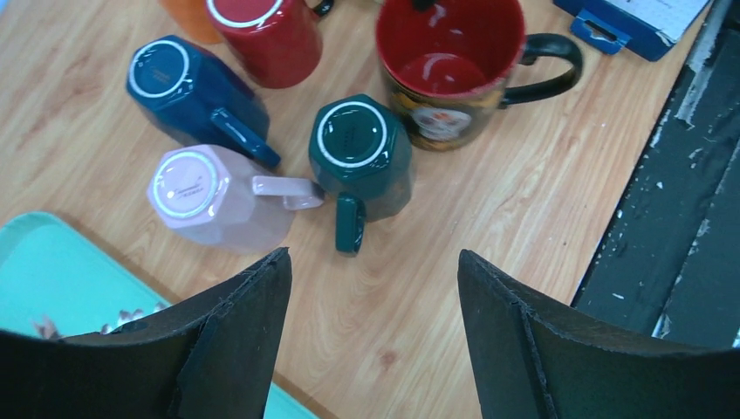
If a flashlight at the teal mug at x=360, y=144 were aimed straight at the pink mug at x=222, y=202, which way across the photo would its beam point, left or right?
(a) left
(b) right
(a)
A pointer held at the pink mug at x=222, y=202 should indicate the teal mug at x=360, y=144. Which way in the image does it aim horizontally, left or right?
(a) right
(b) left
(a)
